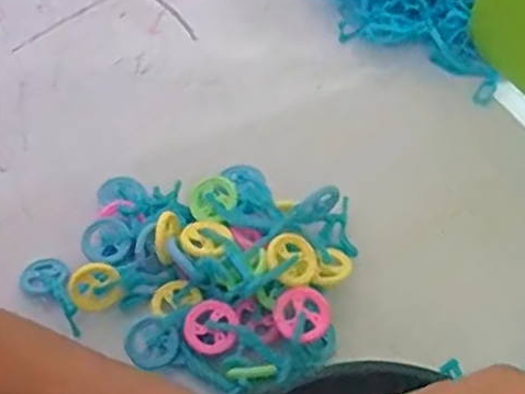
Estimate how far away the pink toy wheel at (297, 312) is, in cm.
40.7
